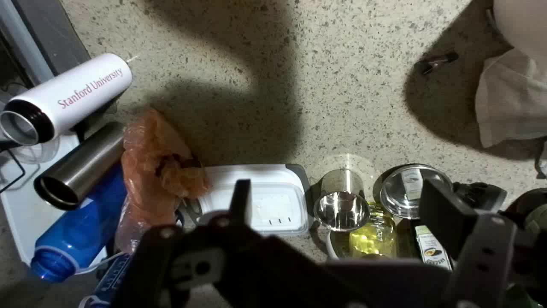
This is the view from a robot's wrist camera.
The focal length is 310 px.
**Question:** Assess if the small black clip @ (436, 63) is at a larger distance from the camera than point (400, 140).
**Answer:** No

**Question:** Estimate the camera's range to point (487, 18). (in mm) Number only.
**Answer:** 451

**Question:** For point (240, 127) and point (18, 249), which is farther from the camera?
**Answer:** point (18, 249)

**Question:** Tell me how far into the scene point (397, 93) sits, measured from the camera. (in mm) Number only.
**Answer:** 532

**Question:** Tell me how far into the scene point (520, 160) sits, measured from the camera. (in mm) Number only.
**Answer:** 565

